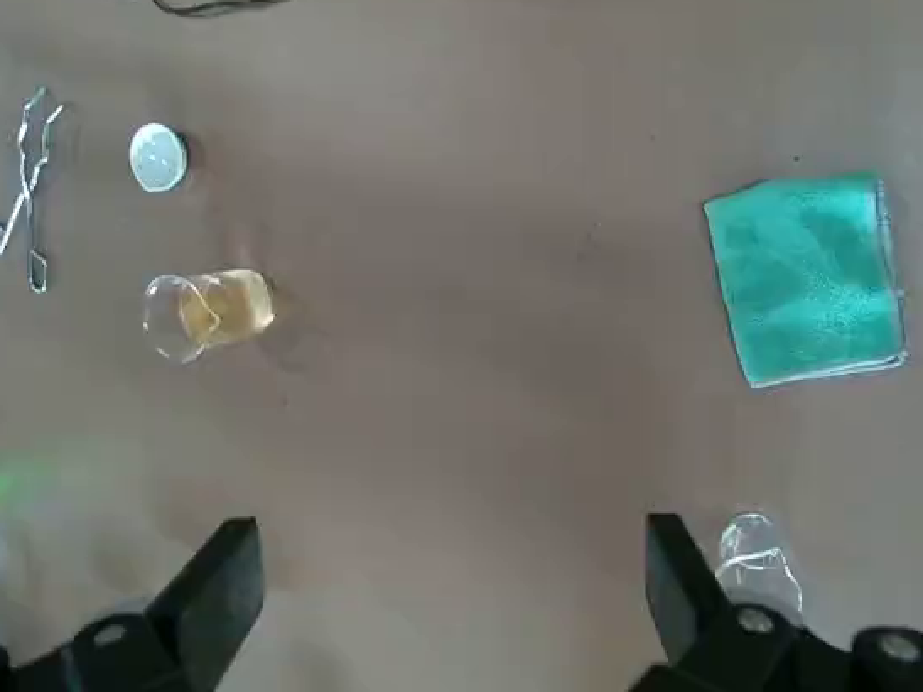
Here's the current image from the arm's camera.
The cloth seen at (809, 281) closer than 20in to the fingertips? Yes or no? yes
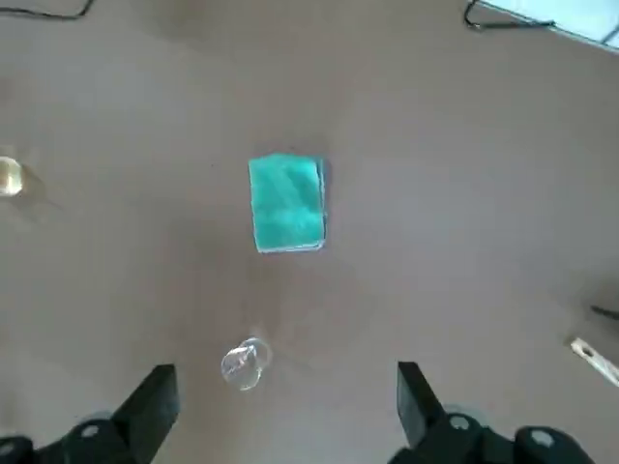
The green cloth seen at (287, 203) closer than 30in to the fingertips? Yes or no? yes
